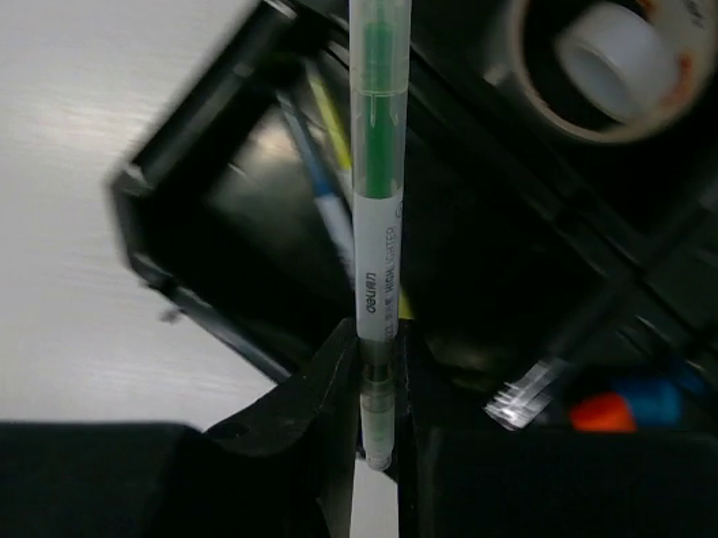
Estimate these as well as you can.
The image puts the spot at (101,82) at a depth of 258 mm.
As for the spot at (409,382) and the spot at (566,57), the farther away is the spot at (566,57).
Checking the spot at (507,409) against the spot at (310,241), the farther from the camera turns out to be the spot at (310,241).
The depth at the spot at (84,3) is 252 mm.
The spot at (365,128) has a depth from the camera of 105 mm.
